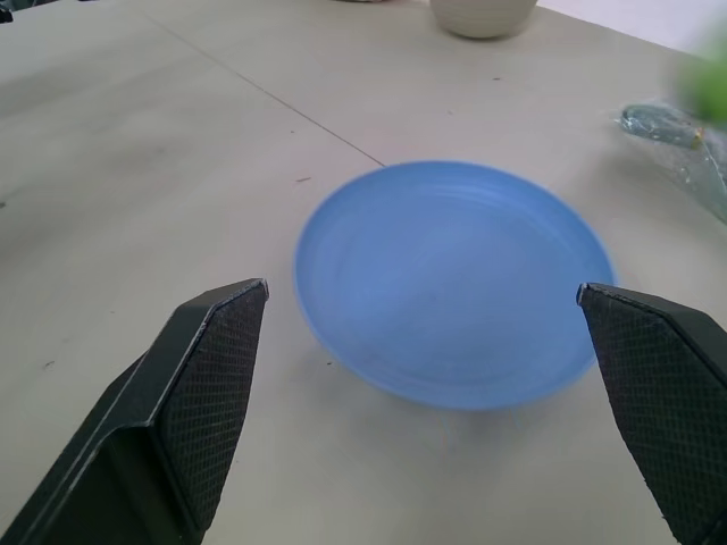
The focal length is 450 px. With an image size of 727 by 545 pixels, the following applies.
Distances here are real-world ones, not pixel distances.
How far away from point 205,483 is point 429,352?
0.653 feet

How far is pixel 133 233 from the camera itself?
33.4 cm

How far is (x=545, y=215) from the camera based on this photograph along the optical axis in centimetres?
31.4

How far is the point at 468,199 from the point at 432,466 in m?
0.196

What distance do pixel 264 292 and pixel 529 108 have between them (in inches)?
17.26

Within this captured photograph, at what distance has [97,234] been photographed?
13.21 inches

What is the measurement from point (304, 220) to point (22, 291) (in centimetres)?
19.8

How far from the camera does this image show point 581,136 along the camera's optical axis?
0.418 metres

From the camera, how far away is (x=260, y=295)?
0.100 metres

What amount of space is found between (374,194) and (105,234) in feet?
0.671

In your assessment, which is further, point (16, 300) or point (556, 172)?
point (556, 172)

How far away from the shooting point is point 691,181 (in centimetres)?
33.9

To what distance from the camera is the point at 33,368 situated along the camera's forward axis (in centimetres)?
25.9

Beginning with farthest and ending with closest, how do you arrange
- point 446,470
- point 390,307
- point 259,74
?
point 259,74 → point 390,307 → point 446,470

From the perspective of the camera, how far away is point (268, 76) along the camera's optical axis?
0.507m

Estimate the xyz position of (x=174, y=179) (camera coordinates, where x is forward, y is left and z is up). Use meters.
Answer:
(0.379, 0.155, 0.078)

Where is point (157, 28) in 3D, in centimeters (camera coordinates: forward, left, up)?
(59.6, 26.9, 32.6)

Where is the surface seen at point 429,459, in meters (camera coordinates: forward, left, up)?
(0.220, -0.036, -0.093)

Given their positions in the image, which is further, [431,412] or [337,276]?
[337,276]

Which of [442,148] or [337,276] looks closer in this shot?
[337,276]

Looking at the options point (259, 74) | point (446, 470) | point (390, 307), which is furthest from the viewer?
point (259, 74)

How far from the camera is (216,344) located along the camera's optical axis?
74 mm

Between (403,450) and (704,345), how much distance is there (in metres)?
0.177
